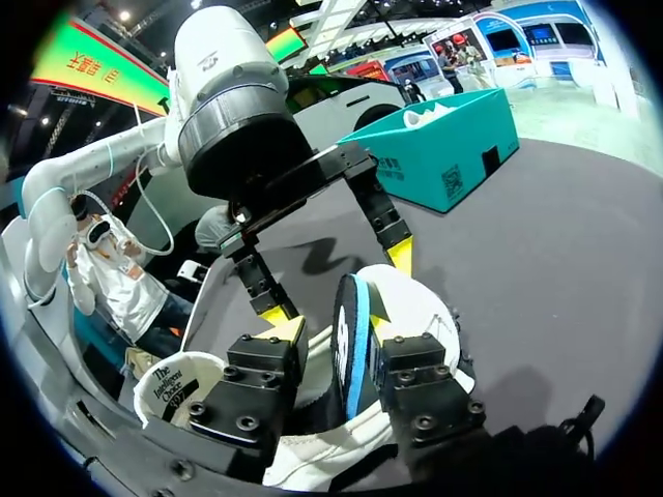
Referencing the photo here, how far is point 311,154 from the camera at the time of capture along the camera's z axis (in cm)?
14.1

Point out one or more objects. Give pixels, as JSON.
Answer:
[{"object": "insole", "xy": [348, 331]}]

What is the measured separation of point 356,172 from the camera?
138 mm

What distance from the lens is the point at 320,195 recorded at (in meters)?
0.752

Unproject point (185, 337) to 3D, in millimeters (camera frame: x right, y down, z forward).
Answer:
(-397, 260, 438)

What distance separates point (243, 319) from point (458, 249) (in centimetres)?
37.7

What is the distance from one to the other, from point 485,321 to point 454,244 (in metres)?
0.120

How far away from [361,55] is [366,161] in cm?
688.2

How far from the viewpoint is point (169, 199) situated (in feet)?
6.555

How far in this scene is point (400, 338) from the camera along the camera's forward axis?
0.085 meters

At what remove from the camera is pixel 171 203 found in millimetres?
2023

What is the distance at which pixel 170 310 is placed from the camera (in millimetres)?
832

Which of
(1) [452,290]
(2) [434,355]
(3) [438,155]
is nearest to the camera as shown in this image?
(2) [434,355]

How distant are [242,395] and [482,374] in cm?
17.2

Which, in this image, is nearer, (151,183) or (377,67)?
(151,183)

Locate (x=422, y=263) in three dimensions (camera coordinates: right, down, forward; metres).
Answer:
(0.108, 0.031, 0.262)

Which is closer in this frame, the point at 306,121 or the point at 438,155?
the point at 438,155

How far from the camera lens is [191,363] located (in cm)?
7.5
